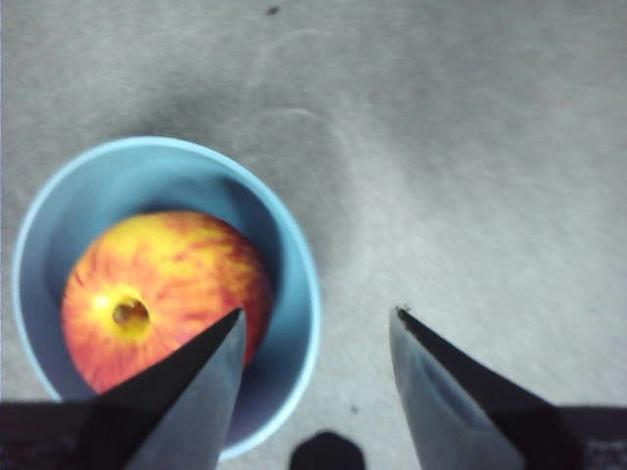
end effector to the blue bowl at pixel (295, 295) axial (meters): 0.039
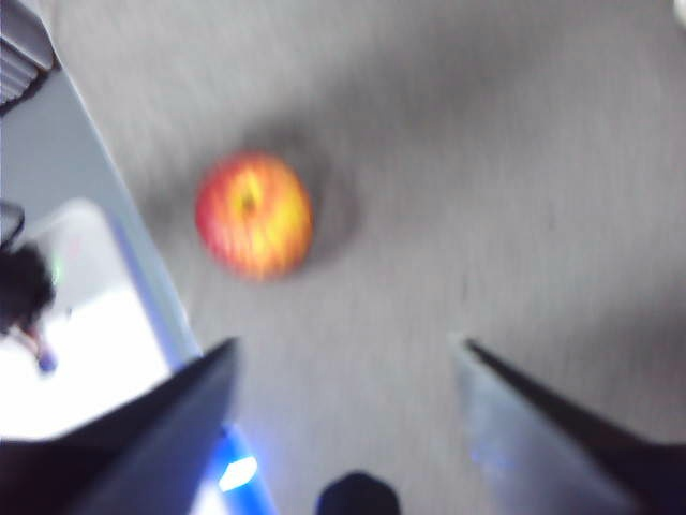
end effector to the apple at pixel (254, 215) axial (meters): 0.175
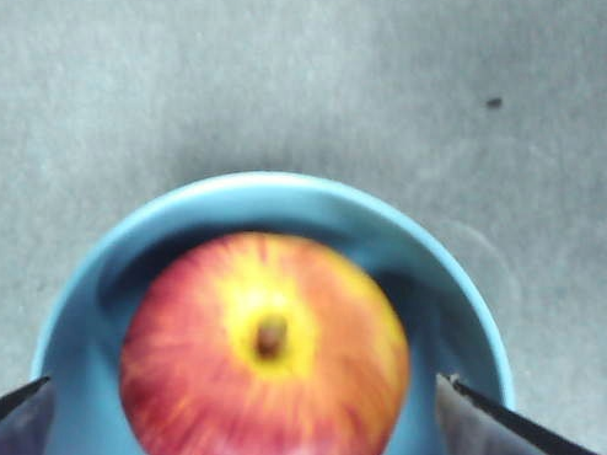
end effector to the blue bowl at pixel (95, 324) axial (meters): 0.029
